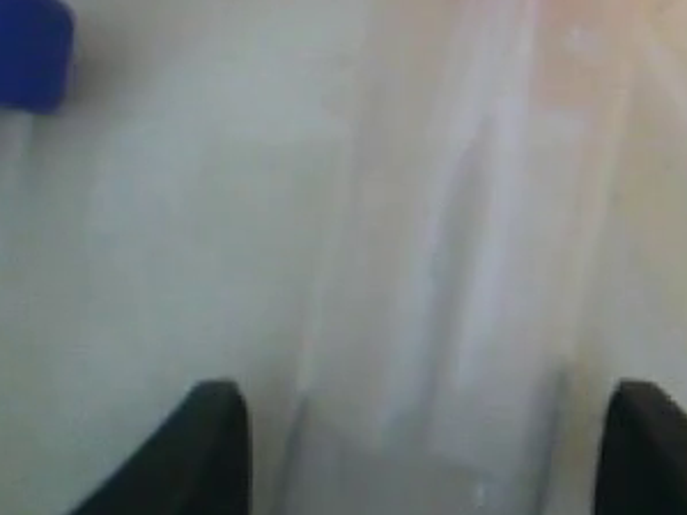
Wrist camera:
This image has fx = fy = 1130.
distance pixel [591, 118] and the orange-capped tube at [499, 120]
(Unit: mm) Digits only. 11
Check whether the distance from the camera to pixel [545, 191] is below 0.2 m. Yes
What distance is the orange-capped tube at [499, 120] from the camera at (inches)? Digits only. 5.0
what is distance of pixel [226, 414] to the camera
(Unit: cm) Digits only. 10.9
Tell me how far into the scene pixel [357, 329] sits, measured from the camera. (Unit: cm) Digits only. 12.9
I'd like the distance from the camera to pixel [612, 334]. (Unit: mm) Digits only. 133
